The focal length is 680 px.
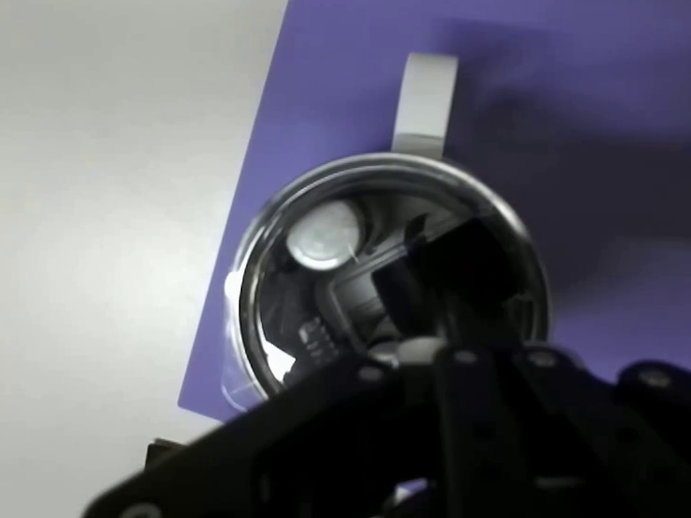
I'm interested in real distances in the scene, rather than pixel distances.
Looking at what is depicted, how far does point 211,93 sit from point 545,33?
134mm

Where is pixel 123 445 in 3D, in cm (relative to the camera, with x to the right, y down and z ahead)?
(-10.1, 8.5, 31.2)

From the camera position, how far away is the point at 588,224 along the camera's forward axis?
0.267 meters

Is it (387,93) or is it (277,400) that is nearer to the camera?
(277,400)

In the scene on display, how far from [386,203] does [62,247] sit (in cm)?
17.7

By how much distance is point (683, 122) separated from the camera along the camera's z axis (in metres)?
0.257

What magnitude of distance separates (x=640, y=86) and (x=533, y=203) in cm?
5.8

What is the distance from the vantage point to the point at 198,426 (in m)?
0.306

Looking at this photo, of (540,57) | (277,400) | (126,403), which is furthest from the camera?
(126,403)

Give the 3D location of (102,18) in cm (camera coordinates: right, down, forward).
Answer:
(-10.0, -10.0, 28.1)

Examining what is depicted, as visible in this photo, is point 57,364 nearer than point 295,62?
No

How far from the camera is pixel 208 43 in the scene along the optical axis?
0.277m

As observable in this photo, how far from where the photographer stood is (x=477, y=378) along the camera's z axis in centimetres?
12.1

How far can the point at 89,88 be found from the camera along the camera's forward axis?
287mm

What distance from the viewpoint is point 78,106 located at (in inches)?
11.37

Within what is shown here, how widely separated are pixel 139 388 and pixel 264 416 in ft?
0.711

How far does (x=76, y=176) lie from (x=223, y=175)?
6.5 cm

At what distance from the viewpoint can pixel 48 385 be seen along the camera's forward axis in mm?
313

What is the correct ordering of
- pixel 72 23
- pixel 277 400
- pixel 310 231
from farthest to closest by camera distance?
pixel 72 23 > pixel 310 231 > pixel 277 400

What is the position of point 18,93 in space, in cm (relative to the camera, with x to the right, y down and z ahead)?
(-14.0, -7.1, 29.2)

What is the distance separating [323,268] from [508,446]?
10.2 cm

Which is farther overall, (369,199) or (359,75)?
(359,75)

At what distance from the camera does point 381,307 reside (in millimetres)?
190
